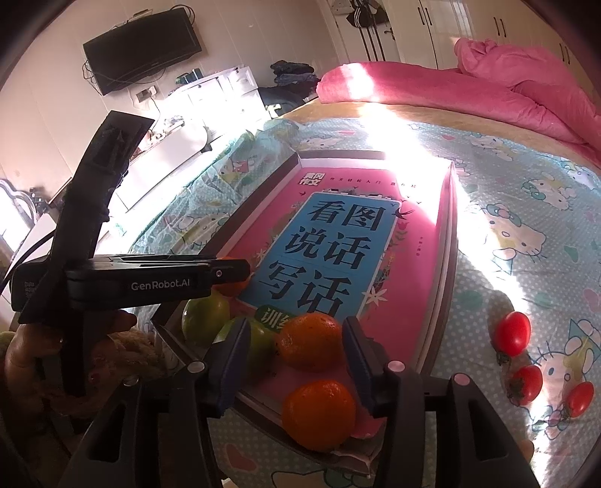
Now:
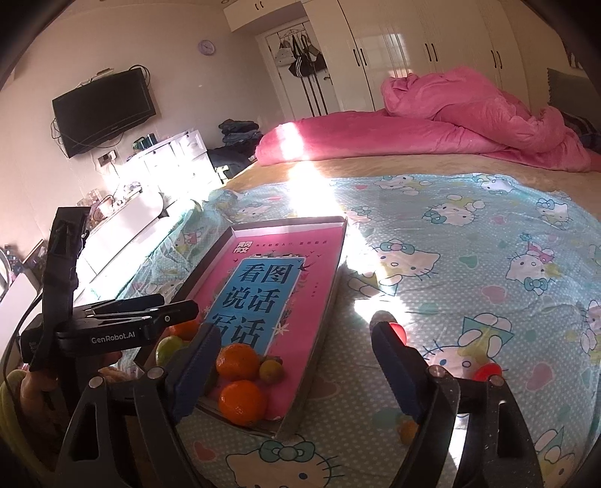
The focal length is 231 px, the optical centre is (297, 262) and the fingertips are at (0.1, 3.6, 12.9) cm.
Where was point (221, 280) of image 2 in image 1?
[283, 217]
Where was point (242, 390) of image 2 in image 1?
[329, 402]
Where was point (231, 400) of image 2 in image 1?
[305, 414]
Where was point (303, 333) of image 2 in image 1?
[408, 307]
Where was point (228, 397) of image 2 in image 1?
[299, 409]
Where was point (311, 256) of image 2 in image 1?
[408, 202]
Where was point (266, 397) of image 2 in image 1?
[354, 405]
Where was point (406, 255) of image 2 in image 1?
[515, 226]
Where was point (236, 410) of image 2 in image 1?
[312, 431]
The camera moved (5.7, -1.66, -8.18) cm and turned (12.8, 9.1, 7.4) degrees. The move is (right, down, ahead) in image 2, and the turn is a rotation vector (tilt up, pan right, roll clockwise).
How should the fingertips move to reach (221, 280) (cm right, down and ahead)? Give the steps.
Match in image 1: (283, 217)
Lens distortion: too large to triangulate
Depth by eye ≈ 35.0 cm
Right of the camera ≈ -12.0 cm
Down from the camera ≈ 2.8 cm
From the fingertips = (right, down, depth) - fingertips = (-12.0, 2.8, 35.0) - (0.1, 3.6, 12.9) = (-12.1, -0.8, 22.1) cm
Would the fingertips close on that exact spot? no
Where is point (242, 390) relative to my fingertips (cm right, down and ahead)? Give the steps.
Match in image 1: (329, 402)
Lens distortion: large, but it has little effect on this depth
Without the rotation = (329, 402) rotated by (-12.8, -9.1, -7.4) degrees = (319, 477)
Disparity in y = 477 - 390 = 87 px
Pixels from centre = 477 - 262 = 215 px
Depth = (focal length × move down - pixels from centre × move ahead) / disparity = (231 × (-1.66) - 215 × (-8.18)) / 87 = (-383.46 - (-1758.7)) / 87 = 1375.24 / 87 = 15.8 cm
Right of the camera ≈ -4.4 cm
Down from the camera ≈ 10.0 cm
From the fingertips = (right, down, depth) - fingertips = (-4.4, 10.0, 15.8) - (0.1, 3.6, 12.9) = (-4.5, 6.4, 2.9) cm
Would the fingertips close on that exact spot? no
